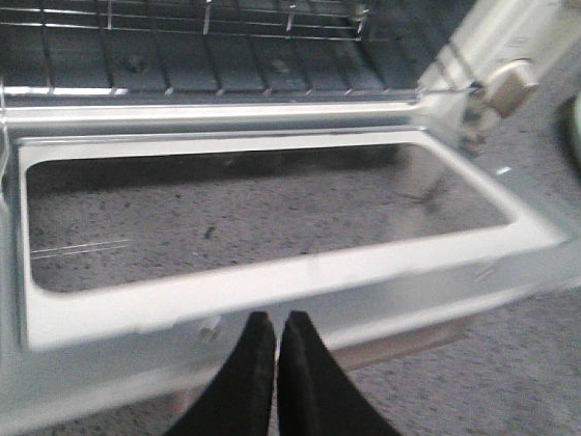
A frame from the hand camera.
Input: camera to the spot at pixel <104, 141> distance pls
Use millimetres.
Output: That's 255 millimetres.
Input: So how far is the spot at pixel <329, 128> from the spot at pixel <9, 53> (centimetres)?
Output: Around 18.6 centimetres, point to point.
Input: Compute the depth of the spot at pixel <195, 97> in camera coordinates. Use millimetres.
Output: Its depth is about 293 millimetres.
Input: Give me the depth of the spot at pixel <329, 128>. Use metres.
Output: 0.321 metres or so.
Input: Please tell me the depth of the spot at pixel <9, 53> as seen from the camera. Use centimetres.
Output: 27.6 centimetres from the camera.
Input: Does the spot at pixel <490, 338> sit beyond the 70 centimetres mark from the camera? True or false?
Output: False.
